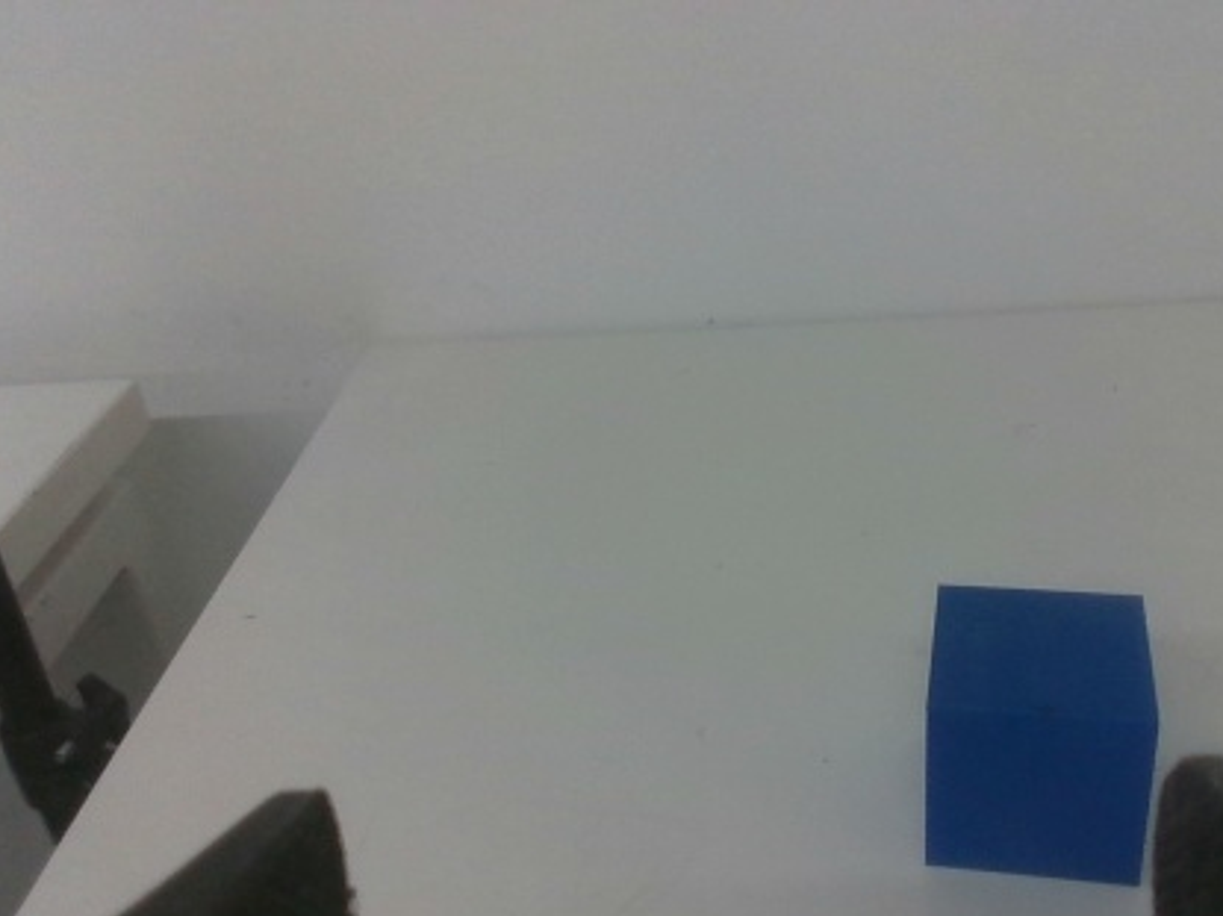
1. I need the width of the blue cube located at (1038, 731).
5.0 cm
2. What distance separates the blue cube located at (1038, 731) from the camera?
30.2 cm
